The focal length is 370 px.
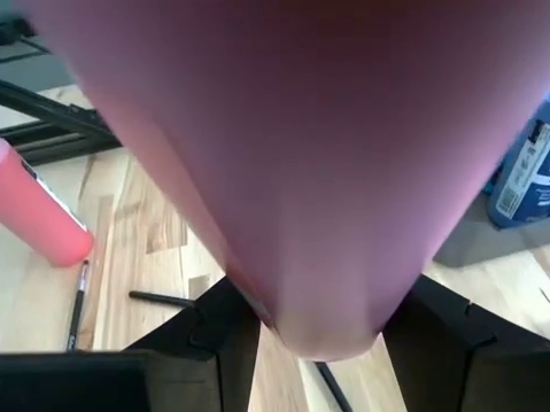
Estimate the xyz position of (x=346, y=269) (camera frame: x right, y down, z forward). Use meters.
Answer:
(0.012, 0.010, 0.060)

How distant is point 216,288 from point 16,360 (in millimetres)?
49

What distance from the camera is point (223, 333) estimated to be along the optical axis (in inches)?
2.52

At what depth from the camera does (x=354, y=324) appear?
83 mm

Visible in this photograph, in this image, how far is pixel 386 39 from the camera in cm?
3.1

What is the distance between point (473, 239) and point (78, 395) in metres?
0.360

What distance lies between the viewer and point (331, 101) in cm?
3.5

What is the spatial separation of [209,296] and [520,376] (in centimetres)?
5.5

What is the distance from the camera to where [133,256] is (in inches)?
15.19

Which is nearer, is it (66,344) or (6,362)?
(6,362)

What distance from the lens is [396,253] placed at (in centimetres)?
5.8

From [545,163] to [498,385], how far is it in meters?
0.280

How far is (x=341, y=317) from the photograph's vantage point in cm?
7.8

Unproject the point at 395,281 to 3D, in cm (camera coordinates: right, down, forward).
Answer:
(2.2, 1.4, 6.8)

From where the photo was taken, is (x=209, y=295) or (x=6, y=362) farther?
(x=209, y=295)

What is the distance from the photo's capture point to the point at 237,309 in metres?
0.073

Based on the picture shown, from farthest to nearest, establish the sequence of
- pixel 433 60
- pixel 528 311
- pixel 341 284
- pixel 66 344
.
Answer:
1. pixel 66 344
2. pixel 528 311
3. pixel 341 284
4. pixel 433 60

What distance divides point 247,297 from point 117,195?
411mm

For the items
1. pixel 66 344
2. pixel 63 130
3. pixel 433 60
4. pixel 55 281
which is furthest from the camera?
pixel 63 130

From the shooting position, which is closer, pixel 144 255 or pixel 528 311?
pixel 528 311

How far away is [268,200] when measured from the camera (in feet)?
0.153

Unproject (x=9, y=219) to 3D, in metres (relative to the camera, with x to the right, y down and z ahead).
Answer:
(-0.228, 0.012, 0.325)

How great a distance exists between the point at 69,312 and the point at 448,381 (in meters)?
0.374
